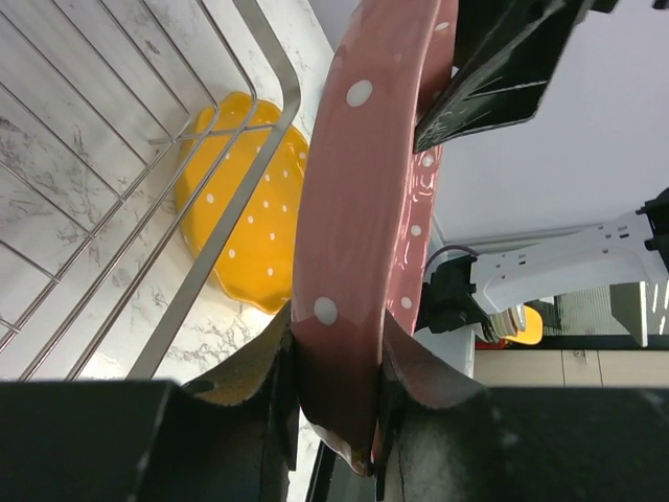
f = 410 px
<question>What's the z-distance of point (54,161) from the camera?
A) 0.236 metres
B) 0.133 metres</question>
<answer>A</answer>
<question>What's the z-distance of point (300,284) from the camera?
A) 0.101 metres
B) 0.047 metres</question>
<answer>A</answer>
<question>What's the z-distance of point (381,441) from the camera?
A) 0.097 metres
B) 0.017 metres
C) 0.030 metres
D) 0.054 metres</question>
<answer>A</answer>
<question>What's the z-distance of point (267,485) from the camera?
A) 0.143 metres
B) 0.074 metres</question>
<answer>B</answer>
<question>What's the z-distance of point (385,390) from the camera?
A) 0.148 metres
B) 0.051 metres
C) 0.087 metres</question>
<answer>C</answer>
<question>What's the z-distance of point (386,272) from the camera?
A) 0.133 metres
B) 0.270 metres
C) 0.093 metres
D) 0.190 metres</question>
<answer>C</answer>
